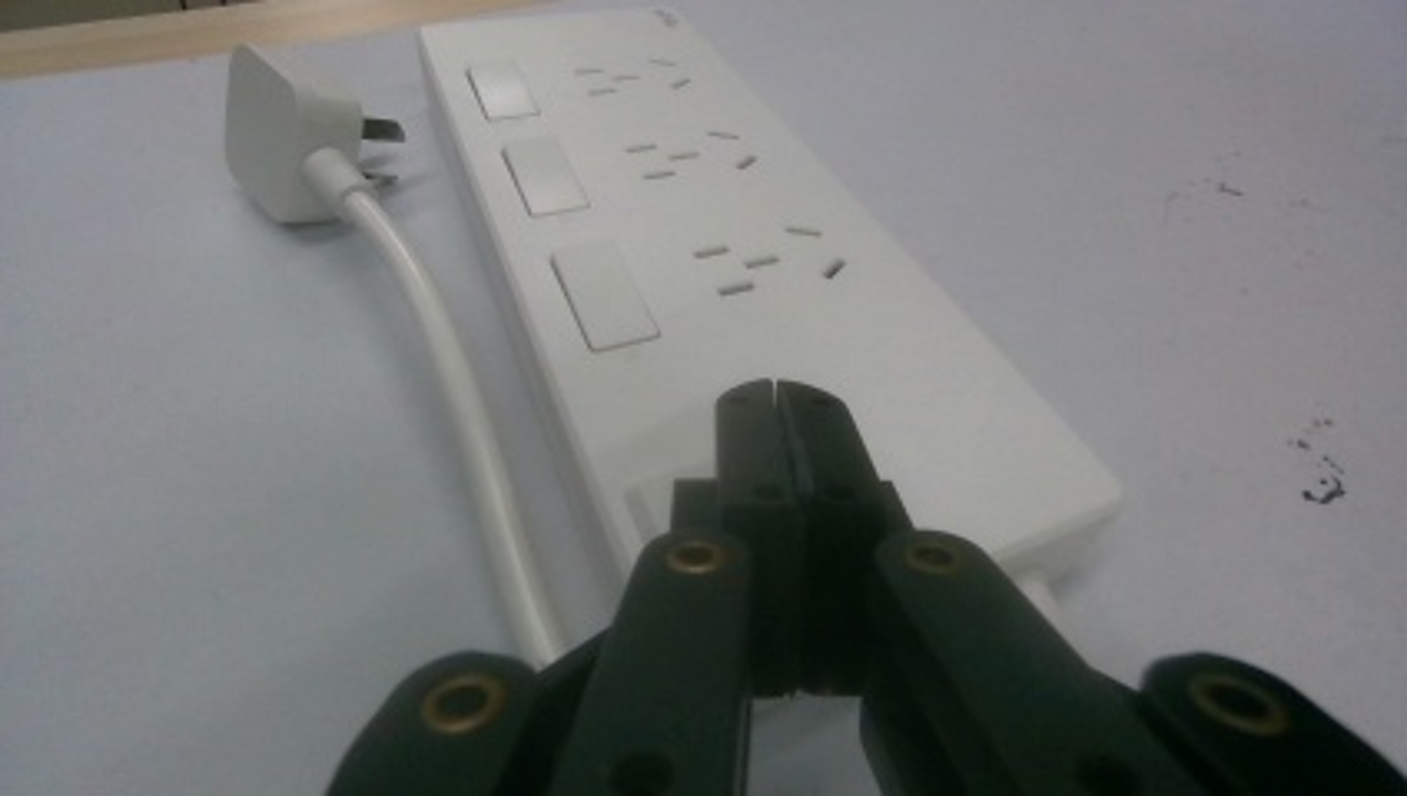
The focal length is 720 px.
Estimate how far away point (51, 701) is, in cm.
11.2
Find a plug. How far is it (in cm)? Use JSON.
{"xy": [296, 117], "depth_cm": 16.9}
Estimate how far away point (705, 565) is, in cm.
7.1
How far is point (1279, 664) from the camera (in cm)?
13.0
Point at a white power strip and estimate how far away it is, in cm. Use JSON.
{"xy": [705, 273], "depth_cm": 15.2}
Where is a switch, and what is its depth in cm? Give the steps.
Position in the image: (612, 320)
Opposite edges: (572, 309), (632, 282)
Span in pixels = √((632 − 572)² + (309 − 282)²) = 66 px
True span ≈ 1.4 cm
Distance from the camera = focal length × true span ÷ span in pixels = 720 × 1.4 ÷ 66 = 15.3 cm
